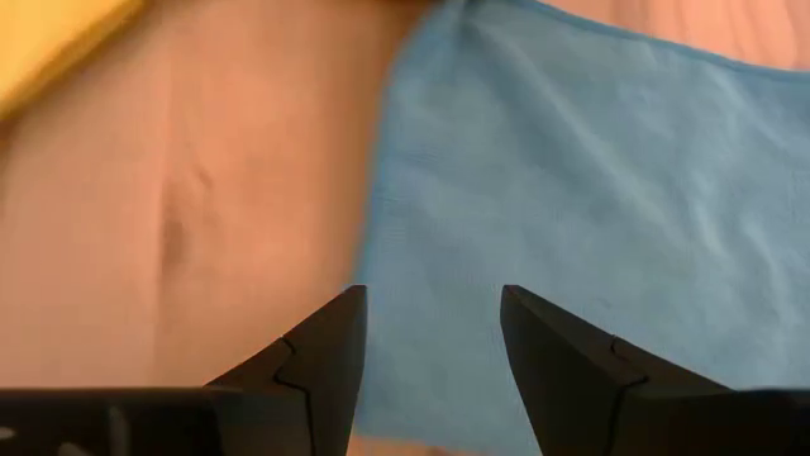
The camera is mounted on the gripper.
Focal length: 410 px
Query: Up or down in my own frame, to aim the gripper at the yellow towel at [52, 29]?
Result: up
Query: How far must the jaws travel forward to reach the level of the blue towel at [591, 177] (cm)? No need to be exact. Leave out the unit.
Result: 9
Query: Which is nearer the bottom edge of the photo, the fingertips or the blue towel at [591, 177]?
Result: The fingertips.
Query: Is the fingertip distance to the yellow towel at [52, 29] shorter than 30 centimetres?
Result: Yep.
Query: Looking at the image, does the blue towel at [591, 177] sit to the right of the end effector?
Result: Yep.
